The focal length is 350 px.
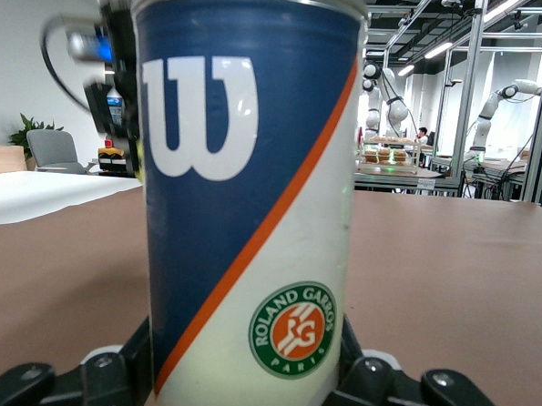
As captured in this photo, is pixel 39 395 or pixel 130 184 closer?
pixel 39 395

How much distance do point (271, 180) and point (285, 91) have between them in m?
0.023

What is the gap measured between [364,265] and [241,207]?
1.414ft

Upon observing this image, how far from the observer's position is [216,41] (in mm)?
86

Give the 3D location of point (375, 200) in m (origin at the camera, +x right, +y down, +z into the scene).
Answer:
(0.298, -0.006, 1.004)

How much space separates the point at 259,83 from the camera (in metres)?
0.087

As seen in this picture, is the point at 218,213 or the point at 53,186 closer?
the point at 218,213

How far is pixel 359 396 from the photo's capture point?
0.091 m

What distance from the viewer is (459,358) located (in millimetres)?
290

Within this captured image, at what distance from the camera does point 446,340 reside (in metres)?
0.313

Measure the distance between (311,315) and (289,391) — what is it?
0.082ft

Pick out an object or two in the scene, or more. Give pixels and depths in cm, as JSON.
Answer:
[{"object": "upright blue-and-white Wilson can", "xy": [250, 210], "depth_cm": 9.4}]

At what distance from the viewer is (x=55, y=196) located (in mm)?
856

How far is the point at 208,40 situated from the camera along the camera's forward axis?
0.086m

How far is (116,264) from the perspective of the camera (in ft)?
1.476

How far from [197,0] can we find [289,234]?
0.206 feet

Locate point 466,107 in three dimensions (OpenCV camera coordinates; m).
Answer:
(0.981, -0.477, 1.759)

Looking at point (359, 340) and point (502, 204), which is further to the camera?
point (502, 204)
